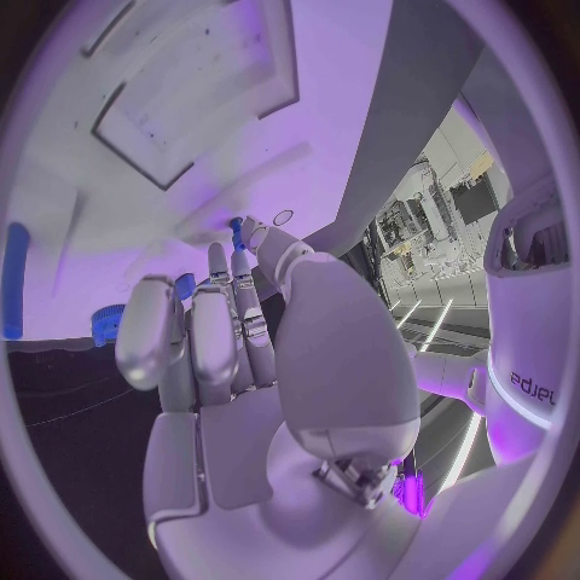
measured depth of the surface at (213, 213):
11.0 cm.
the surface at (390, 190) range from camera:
24.8 cm.
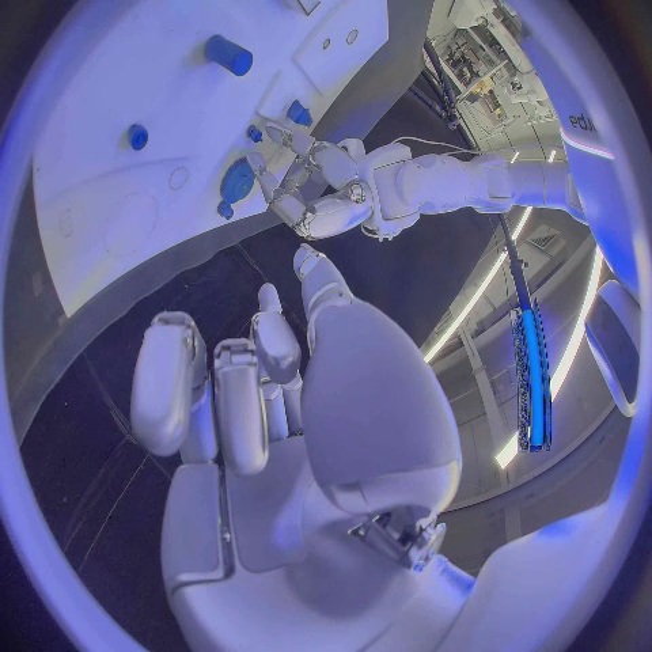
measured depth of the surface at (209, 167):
16.8 cm.
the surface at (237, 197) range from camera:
23.3 cm.
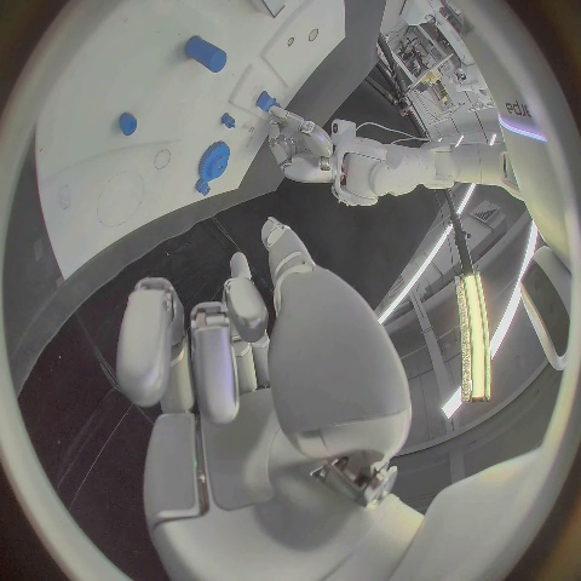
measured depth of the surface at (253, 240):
103.8 cm.
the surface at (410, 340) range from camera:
204.3 cm.
